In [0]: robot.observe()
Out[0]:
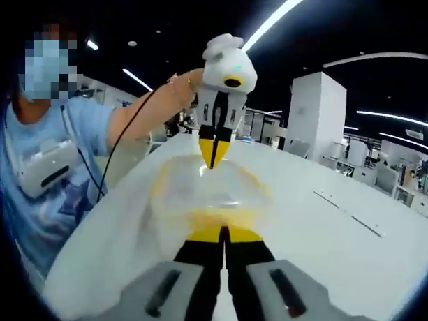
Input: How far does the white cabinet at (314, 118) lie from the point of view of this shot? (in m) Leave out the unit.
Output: 2.40
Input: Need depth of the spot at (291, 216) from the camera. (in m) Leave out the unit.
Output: 0.25
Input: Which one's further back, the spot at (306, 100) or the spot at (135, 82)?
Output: spot at (135, 82)
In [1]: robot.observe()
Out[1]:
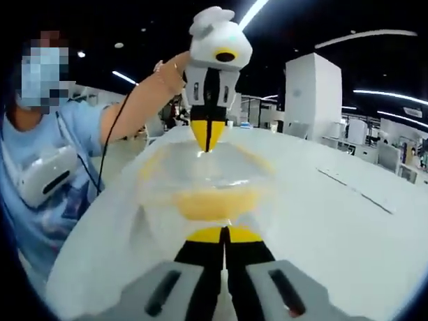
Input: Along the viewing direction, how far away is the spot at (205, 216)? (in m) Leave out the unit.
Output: 0.19
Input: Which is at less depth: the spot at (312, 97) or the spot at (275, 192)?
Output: spot at (275, 192)
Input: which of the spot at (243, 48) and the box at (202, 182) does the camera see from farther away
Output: box at (202, 182)
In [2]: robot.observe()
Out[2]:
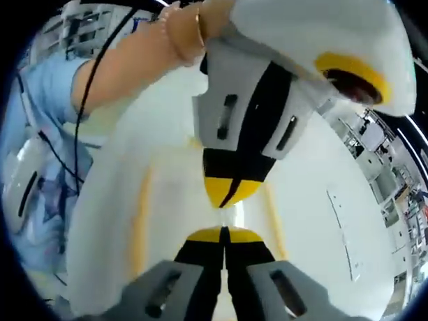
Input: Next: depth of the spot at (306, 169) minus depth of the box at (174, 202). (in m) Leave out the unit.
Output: 0.16
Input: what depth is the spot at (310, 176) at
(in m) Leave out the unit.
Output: 0.35
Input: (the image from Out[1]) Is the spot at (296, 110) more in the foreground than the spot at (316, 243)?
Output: no
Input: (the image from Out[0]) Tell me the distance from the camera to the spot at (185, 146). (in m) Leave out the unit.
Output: 0.92
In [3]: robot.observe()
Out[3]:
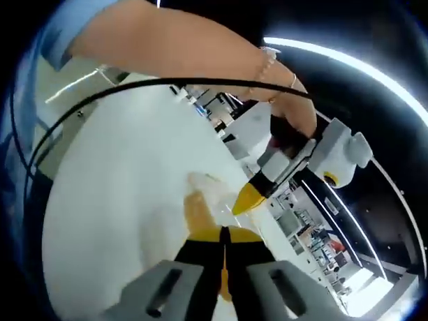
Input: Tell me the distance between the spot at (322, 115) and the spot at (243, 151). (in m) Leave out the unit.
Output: 2.01
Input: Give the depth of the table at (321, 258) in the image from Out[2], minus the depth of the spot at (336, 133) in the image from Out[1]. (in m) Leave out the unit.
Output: -1.70
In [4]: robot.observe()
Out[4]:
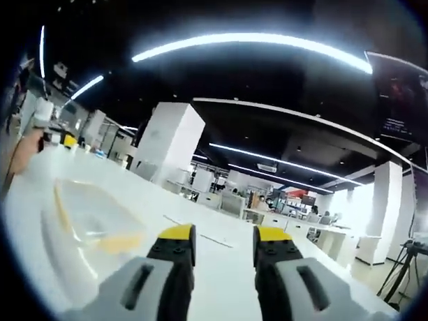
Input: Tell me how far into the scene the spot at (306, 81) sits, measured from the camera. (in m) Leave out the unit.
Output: 1.78
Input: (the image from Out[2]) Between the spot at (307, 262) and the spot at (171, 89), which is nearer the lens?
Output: spot at (307, 262)
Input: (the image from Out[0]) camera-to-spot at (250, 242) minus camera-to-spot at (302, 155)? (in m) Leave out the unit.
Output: -1.45
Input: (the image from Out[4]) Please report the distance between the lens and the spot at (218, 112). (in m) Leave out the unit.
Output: 3.51
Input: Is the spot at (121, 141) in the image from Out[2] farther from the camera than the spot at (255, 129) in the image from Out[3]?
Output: no
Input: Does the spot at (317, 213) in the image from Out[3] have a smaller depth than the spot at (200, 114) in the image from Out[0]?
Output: no
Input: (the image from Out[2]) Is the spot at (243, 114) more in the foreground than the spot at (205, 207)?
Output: yes
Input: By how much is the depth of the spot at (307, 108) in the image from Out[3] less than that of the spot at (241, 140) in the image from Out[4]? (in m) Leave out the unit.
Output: 4.25
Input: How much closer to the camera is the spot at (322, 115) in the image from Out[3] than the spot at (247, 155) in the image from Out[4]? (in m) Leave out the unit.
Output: 2.45
